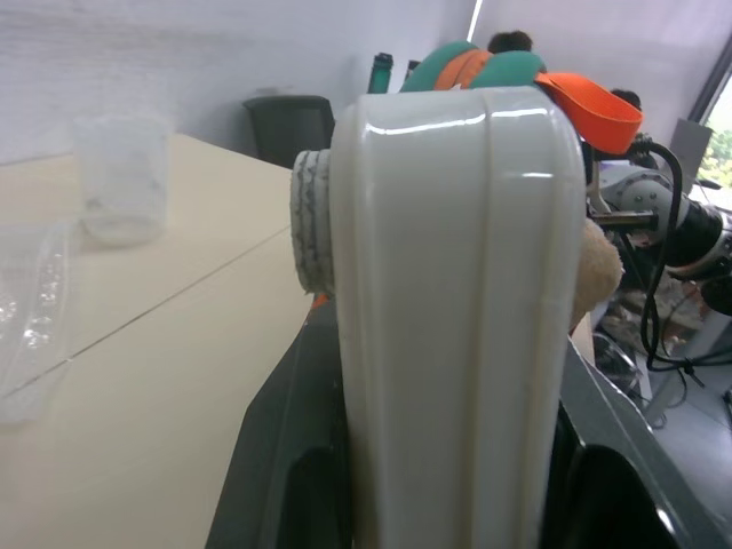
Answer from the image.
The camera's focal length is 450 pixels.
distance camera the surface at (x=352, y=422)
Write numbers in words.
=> six centimetres
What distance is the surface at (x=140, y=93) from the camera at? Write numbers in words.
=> eighty-one centimetres
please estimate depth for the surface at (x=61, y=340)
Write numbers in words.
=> thirty-four centimetres
